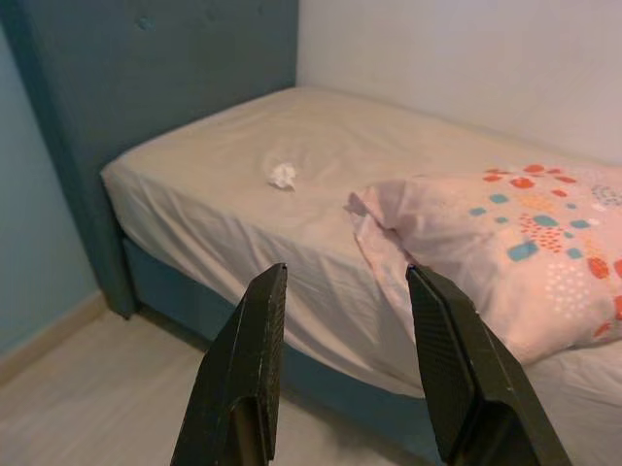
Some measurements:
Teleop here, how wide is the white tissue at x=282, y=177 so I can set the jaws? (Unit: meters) Best guess: 0.051m.
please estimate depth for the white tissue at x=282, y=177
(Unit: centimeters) Depth: 80.1cm.
